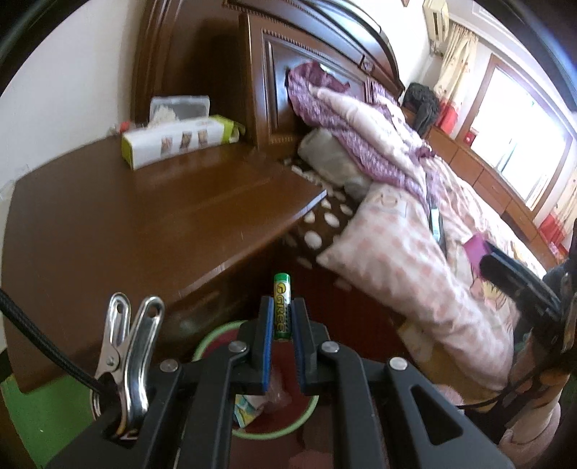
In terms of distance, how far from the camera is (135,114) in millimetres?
307

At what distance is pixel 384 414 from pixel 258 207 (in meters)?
0.239

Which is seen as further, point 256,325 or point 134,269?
point 134,269

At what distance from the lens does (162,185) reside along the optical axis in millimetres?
243

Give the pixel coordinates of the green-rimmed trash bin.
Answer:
[213,341]

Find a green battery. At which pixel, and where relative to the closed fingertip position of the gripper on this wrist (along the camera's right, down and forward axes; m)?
(282,311), offset (0.001, 0.000, -0.016)

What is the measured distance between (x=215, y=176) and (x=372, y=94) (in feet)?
3.214

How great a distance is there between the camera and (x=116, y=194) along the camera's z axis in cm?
21.0

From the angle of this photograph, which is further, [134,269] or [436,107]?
[436,107]

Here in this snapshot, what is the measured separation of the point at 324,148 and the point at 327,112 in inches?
3.75

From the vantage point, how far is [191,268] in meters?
0.178

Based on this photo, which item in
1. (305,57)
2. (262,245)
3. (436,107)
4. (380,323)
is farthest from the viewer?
(436,107)

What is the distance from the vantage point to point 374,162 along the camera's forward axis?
418 mm

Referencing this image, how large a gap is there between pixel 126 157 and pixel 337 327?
1.613 feet

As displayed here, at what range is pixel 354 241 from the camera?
1.038 ft

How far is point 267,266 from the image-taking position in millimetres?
416

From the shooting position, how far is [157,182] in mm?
244

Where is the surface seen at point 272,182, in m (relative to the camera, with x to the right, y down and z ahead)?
(-0.012, -0.091, 0.309)

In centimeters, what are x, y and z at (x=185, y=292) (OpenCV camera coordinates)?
(-7.6, 3.7, 16.2)
